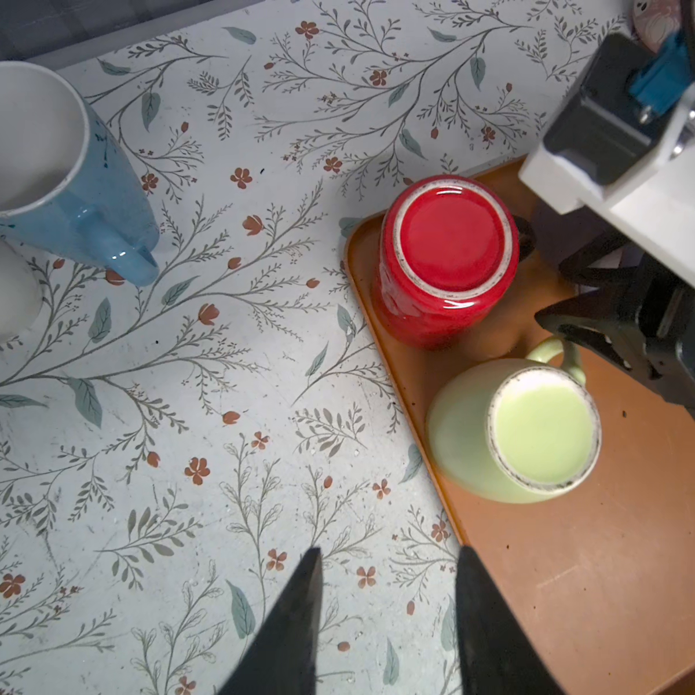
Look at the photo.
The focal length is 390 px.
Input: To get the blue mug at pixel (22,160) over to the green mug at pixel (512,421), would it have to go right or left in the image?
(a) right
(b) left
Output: a
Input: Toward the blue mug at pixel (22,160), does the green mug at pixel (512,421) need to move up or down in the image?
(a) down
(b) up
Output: b
